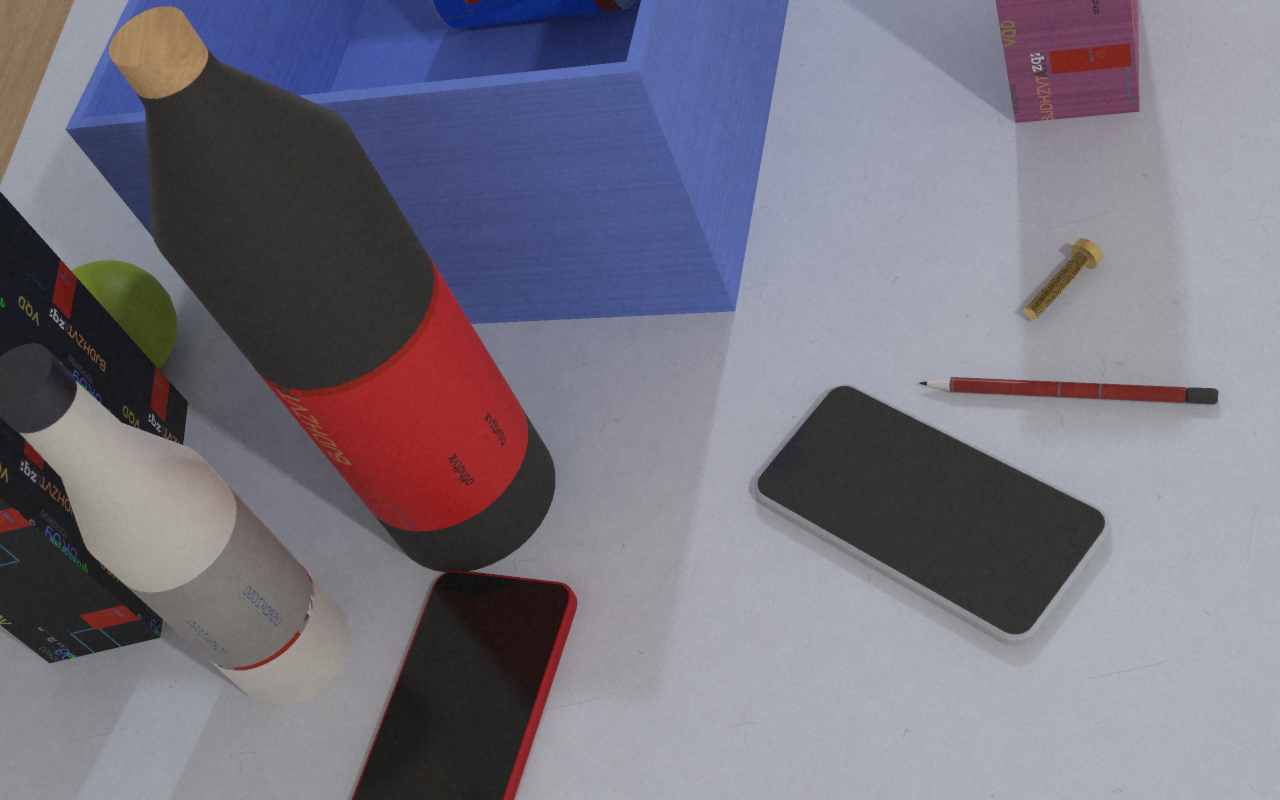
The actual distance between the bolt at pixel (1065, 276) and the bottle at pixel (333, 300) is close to 35 centimeters.
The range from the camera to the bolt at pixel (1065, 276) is 77 centimeters.
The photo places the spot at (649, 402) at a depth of 82 centimeters.
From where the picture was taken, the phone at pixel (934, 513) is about 72 centimeters away.
